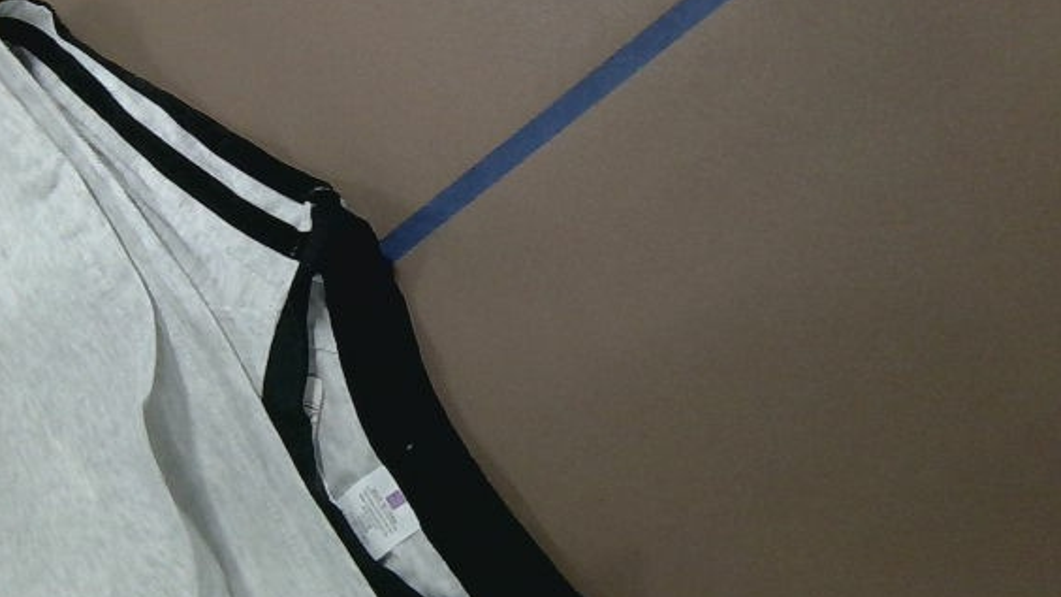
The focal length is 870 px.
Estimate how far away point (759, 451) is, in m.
0.262
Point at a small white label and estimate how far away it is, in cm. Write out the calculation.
Pixel: (377, 509)
Edges: (358, 481), (397, 540)
Apparent size = √((397 - 358)² + (540 - 481)²) = 71 px
Actual size ≈ 2.5 cm
Distance = focal length × actual size / apparent size = 870 × 2.5 / 71 = 30.6 cm
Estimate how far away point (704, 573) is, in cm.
26.4
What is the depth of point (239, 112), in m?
0.344
